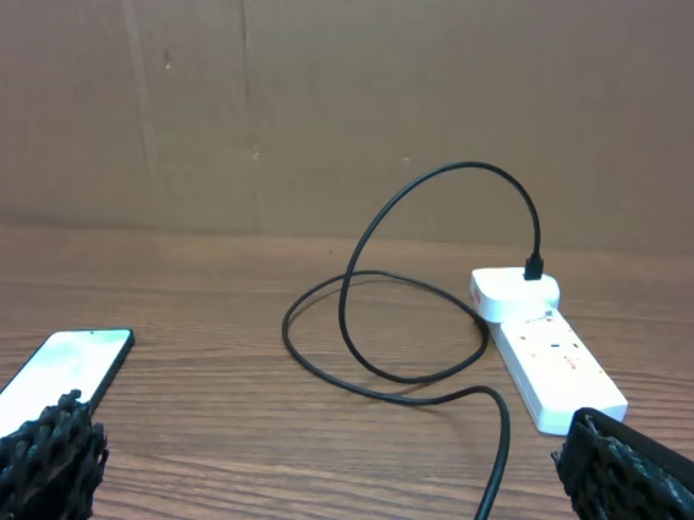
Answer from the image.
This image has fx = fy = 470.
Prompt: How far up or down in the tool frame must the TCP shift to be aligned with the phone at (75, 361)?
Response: 0.166m down

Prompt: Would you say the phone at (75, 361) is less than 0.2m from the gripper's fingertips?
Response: no

